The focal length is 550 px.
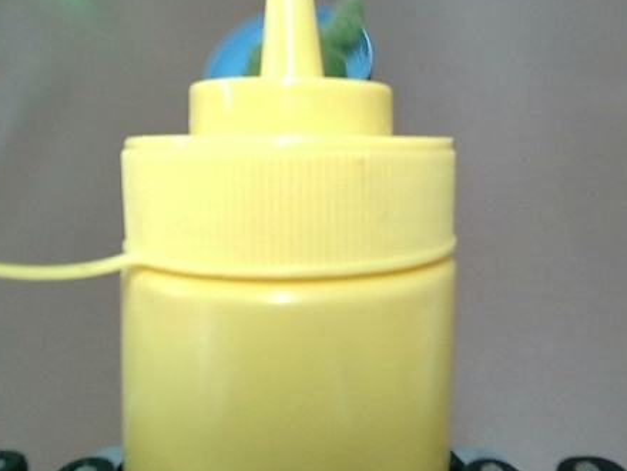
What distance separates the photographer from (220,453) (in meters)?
0.08

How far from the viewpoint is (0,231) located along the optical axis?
641 millimetres

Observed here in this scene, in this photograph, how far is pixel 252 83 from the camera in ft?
0.26

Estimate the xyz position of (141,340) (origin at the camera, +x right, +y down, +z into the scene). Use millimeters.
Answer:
(-26, 16, 86)

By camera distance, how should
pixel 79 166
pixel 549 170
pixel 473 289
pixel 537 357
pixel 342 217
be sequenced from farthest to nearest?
1. pixel 79 166
2. pixel 549 170
3. pixel 473 289
4. pixel 537 357
5. pixel 342 217

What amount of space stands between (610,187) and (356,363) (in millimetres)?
493

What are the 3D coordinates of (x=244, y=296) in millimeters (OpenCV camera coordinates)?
(-9, 8, 77)

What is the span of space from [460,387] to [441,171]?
38.9cm

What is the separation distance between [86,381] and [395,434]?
1.636 feet

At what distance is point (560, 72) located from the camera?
1.853 ft

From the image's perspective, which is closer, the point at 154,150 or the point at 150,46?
the point at 154,150

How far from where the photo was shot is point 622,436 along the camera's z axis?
0.39 metres

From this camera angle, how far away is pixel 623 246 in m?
0.46

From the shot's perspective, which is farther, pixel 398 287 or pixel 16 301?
pixel 16 301

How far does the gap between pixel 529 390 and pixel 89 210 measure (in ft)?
1.59

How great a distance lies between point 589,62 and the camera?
22.18 inches

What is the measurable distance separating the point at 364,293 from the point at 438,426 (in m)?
0.03

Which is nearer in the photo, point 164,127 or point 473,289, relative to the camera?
point 473,289

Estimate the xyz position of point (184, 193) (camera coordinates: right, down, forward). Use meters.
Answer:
(-0.018, -0.006, 0.078)

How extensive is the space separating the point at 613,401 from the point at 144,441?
0.41m

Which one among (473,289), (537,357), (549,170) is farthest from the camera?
(549,170)

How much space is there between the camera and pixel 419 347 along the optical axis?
0.286 ft

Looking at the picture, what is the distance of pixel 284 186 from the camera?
7.3cm
